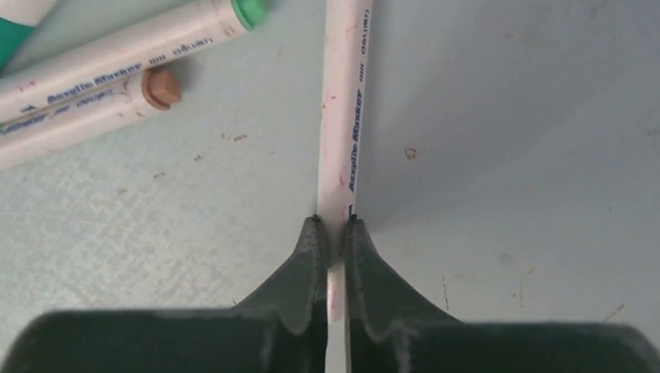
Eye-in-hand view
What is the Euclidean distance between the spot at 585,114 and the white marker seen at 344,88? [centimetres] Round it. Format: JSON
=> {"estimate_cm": 8}
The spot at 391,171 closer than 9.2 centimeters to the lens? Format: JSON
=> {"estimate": false}
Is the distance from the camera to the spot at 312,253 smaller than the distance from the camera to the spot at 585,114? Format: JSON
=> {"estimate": true}
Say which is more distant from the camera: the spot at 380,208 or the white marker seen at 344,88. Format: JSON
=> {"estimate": "spot at 380,208"}
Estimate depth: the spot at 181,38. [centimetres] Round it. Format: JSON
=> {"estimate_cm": 12}
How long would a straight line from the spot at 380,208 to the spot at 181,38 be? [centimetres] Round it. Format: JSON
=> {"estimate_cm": 8}
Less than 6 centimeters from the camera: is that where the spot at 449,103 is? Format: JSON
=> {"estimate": false}
